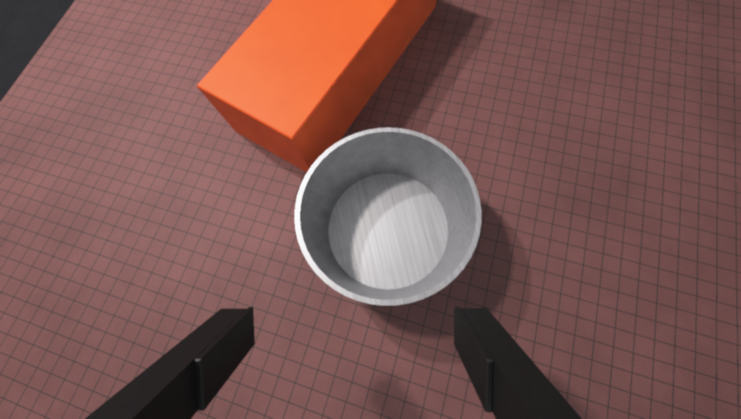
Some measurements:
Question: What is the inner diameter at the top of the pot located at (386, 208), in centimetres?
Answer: 9.6

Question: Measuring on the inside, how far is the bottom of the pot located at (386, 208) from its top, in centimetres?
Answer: 4.2

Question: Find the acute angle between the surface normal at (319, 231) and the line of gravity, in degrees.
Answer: 77

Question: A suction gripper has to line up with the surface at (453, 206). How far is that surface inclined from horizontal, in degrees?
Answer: 77

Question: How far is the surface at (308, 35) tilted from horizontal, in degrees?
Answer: 0

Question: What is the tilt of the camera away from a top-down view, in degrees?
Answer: 18

